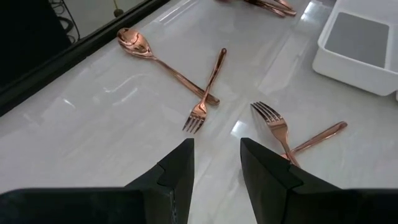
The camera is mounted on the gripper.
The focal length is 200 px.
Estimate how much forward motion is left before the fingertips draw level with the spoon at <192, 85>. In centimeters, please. 19.2
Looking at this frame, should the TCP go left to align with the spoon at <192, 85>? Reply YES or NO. YES.
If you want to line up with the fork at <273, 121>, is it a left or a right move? right
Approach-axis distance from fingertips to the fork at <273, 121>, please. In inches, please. 5.1
